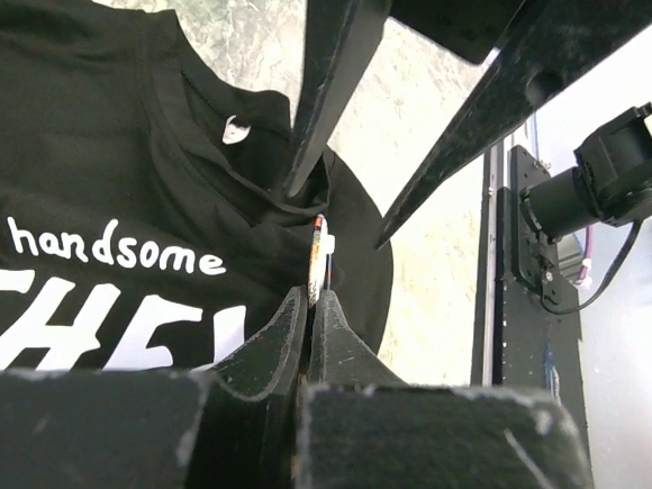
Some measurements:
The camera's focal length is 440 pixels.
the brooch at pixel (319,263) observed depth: 142 mm
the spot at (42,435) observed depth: 31 mm
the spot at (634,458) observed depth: 419 mm
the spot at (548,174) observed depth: 547 mm
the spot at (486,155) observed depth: 493 mm
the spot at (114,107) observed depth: 240 mm
